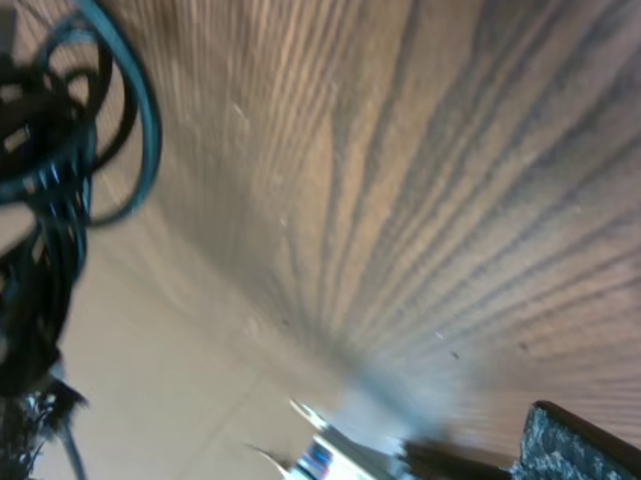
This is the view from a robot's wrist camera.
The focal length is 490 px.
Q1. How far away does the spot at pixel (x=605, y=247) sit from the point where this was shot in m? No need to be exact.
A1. 0.11

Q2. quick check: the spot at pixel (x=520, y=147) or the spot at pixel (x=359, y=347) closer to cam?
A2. spot at pixel (x=520, y=147)

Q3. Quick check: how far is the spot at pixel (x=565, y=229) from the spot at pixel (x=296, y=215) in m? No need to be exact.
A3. 0.11

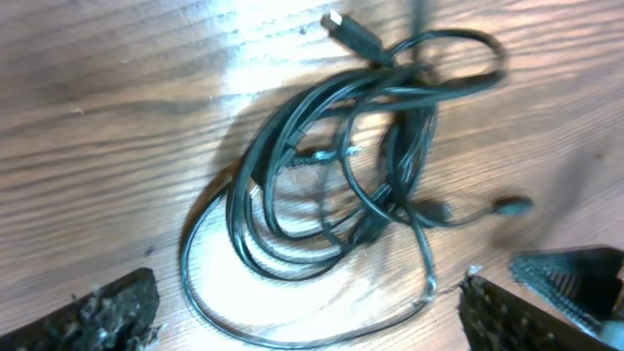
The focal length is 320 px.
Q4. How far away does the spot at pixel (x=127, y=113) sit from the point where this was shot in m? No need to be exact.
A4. 0.14

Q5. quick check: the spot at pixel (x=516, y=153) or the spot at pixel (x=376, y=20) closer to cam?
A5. spot at pixel (x=376, y=20)

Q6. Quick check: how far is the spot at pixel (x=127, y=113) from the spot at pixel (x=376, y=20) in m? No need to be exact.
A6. 0.13

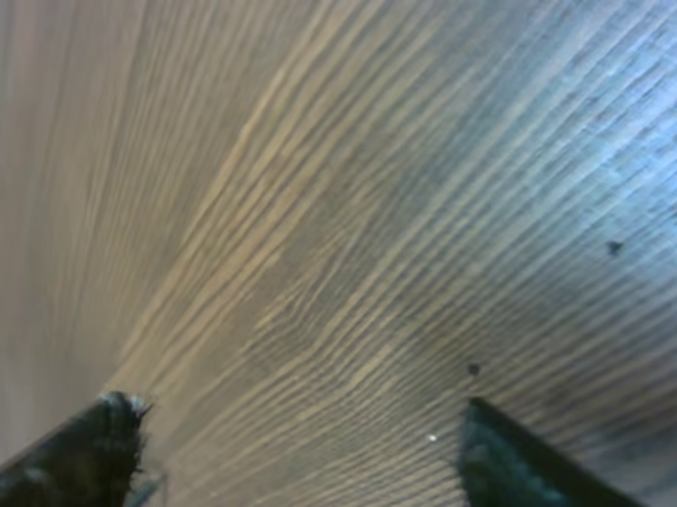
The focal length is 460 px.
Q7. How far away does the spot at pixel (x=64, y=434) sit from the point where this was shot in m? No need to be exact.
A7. 0.07

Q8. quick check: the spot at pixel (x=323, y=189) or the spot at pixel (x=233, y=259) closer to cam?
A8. spot at pixel (x=323, y=189)

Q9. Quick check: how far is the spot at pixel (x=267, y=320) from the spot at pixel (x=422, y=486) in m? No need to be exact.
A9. 0.09

